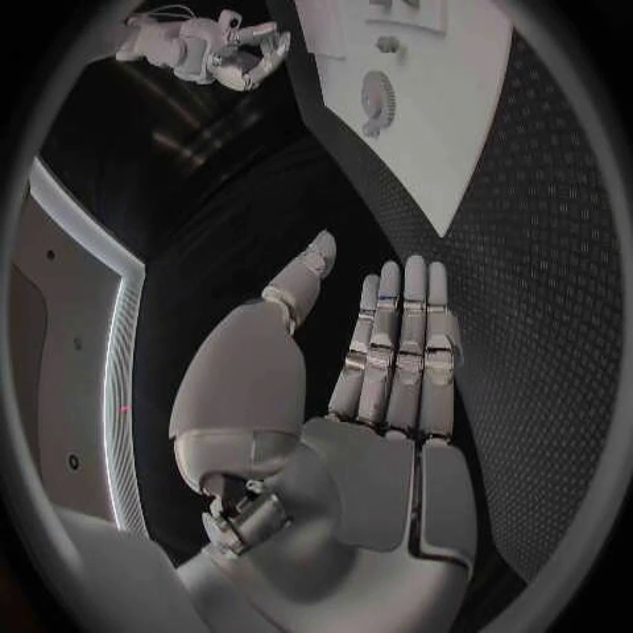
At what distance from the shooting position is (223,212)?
1243 mm

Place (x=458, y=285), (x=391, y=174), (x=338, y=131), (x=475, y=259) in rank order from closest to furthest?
(x=475, y=259)
(x=458, y=285)
(x=391, y=174)
(x=338, y=131)

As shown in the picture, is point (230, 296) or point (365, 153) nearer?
point (365, 153)

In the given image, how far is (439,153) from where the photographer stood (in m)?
0.127

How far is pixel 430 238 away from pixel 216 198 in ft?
5.829

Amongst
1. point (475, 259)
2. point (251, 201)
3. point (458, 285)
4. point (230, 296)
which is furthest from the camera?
point (251, 201)

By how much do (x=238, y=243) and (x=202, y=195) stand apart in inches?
37.76

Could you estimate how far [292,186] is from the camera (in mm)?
1132

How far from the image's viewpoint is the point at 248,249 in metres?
1.013

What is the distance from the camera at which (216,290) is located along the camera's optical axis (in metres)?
0.973

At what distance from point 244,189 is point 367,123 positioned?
1.443 meters

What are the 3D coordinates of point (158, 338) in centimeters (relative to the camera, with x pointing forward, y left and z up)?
(98.0, 113.8, -11.8)

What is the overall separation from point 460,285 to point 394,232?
164mm

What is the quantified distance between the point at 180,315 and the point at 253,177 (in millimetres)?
1071

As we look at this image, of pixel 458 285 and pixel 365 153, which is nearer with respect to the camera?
pixel 458 285

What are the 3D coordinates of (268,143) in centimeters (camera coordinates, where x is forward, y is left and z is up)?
(126.5, 44.5, 122.3)

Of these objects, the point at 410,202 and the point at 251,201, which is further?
the point at 251,201

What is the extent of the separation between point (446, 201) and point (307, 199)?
104.5 centimetres

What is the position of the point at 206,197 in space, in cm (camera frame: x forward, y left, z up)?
(145.6, 113.5, 97.0)

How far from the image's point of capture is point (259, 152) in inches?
52.33

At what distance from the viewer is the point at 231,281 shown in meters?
0.965

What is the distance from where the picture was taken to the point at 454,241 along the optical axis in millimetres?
165

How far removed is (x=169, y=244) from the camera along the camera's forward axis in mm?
1375
